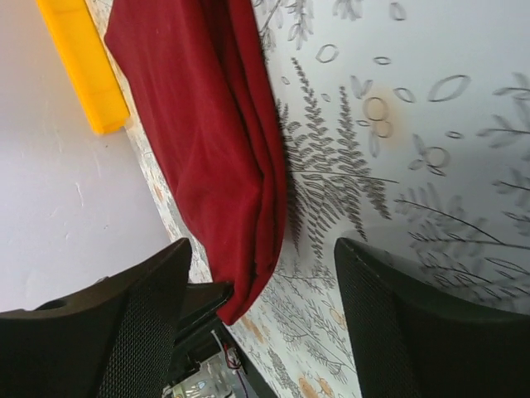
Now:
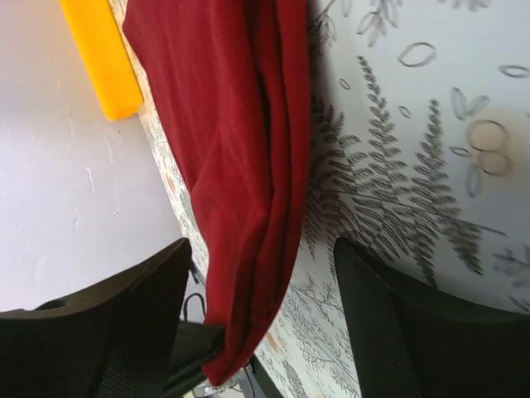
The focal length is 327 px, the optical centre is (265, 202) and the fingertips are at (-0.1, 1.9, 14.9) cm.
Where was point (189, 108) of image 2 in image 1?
[168, 117]
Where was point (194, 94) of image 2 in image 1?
[172, 104]
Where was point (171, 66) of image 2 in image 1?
[151, 80]
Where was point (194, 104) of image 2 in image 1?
[172, 112]
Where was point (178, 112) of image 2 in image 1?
[159, 121]
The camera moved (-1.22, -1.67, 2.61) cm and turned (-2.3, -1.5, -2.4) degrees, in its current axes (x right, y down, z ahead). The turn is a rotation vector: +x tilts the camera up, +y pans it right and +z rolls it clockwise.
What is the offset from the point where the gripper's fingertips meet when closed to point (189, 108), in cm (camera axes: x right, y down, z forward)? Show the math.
Same point in image 1: (168, 117)
Lens distortion: small
Without the rotation = (168, 117) rotated by (2.3, 1.5, 2.4) degrees = (180, 100)
Disparity in x = 180 - 189 = -9 px, too small to triangulate
Estimated depth ≈ 20.7 cm
Right of the camera = (x - centre x) · depth / focal length = (189 - 265) · 20.7 / 327 = -4.8 cm
Down from the camera = (y - centre y) · depth / focal length = (108 - 202) · 20.7 / 327 = -6.0 cm
Offset = (right, down, depth) - fingertips = (-4.8, -6.0, 20.7) - (-0.1, 1.9, 14.9) = (-4.7, -7.9, 5.8) cm
Would closing now pinch that exact spot? no
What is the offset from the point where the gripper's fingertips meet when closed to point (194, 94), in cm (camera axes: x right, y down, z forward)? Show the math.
Same point in image 1: (172, 104)
Lens distortion: small
Without the rotation = (172, 104) rotated by (2.3, 1.5, 2.4) degrees = (185, 87)
Disparity in x = 185 - 194 = -9 px, too small to triangulate
Estimated depth ≈ 18.7 cm
Right of the camera = (x - centre x) · depth / focal length = (194 - 265) · 18.7 / 327 = -4.1 cm
Down from the camera = (y - centre y) · depth / focal length = (94 - 202) · 18.7 / 327 = -6.2 cm
Offset = (right, down, depth) - fingertips = (-4.1, -6.2, 18.7) - (-0.1, 1.9, 14.9) = (-4.0, -8.1, 3.8) cm
Would closing now pinch that exact spot? no
